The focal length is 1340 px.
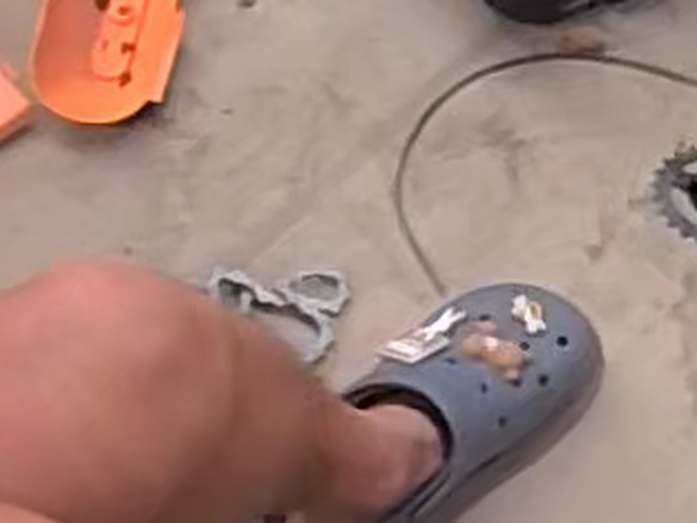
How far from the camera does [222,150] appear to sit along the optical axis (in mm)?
1024

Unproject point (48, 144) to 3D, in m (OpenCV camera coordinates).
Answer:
(-0.229, -0.090, 1.017)

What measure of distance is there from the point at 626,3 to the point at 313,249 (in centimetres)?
35.2

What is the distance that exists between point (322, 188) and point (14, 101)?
244mm

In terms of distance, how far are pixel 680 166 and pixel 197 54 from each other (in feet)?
1.274

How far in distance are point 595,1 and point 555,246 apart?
220 mm

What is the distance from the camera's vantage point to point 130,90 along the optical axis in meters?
1.040

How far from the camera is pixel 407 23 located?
3.553 ft

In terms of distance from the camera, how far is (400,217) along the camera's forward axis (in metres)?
0.989

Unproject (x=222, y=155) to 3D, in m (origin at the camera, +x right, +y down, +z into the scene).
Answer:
(-0.097, -0.082, 1.021)

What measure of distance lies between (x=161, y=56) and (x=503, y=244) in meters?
0.310

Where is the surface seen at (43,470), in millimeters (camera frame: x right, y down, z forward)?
(-97, 66, 431)

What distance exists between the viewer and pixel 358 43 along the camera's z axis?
3.512 ft

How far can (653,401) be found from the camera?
0.925 m

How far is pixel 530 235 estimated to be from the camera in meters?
0.992

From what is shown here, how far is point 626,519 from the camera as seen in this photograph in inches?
35.01

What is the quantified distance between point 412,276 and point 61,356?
1.778ft

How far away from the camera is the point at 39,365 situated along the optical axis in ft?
1.469
